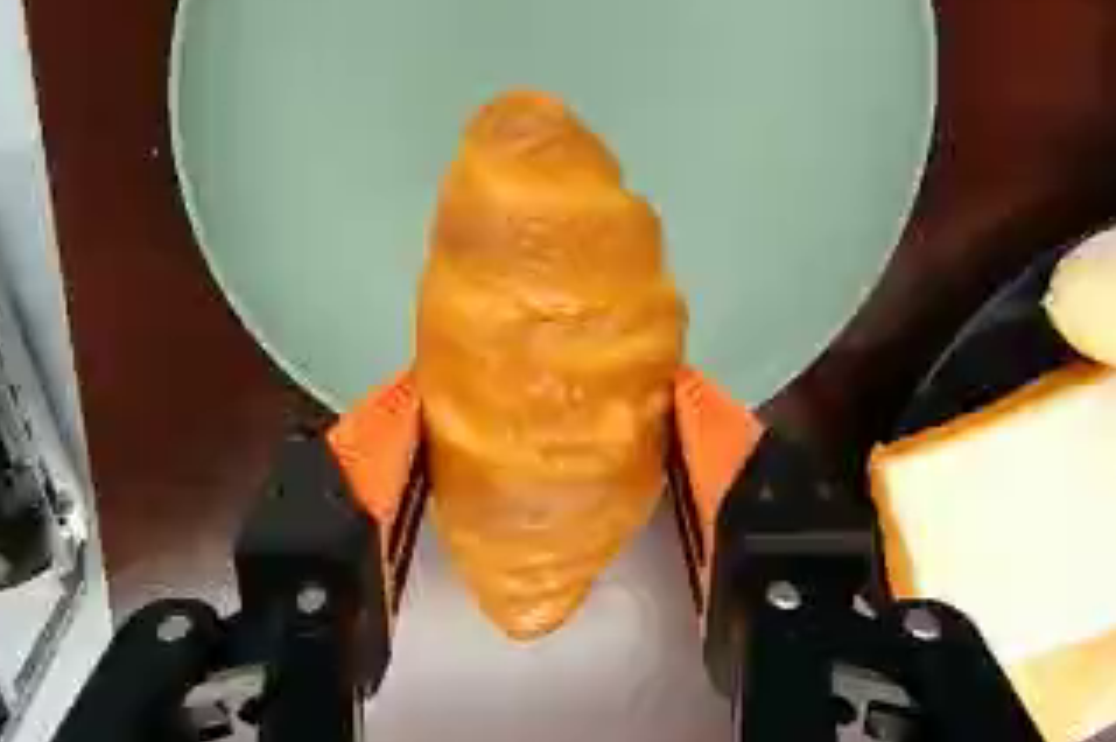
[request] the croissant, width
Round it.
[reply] 0.05 meters
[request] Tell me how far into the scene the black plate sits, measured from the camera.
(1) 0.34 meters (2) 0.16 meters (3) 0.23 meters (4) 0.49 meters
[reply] (1)
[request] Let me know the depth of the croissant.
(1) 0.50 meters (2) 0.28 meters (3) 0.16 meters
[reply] (3)
